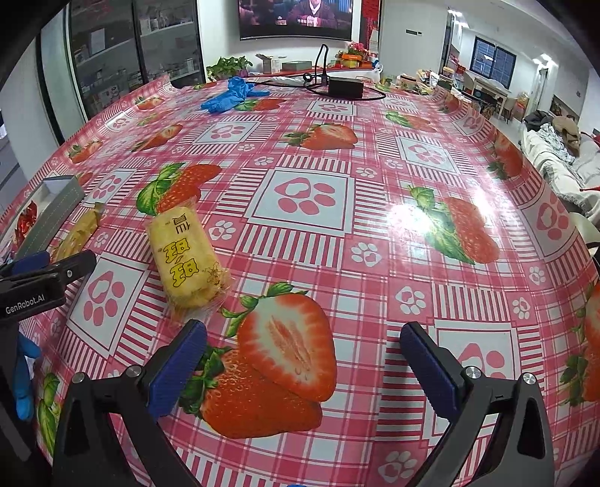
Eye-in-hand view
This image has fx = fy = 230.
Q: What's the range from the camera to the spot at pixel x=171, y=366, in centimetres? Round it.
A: 7
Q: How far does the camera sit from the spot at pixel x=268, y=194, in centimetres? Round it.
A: 17
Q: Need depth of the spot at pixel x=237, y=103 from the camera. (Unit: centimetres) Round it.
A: 33
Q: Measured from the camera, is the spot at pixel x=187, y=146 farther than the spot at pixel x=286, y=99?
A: no
